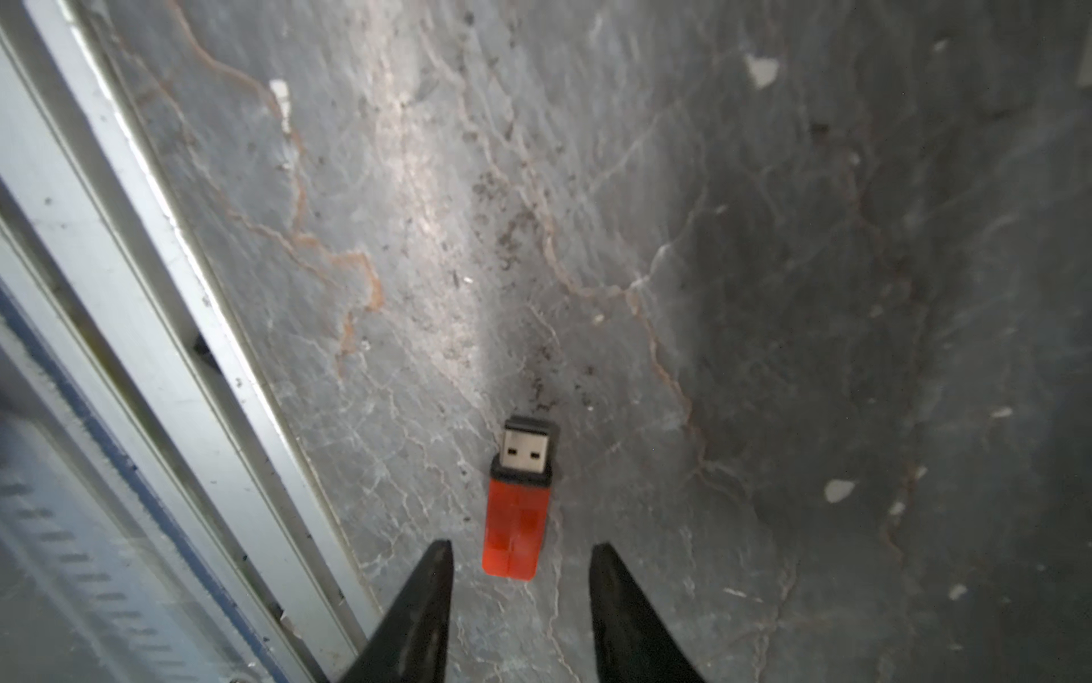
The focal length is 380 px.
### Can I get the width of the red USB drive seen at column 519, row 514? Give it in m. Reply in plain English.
roughly 0.017 metres

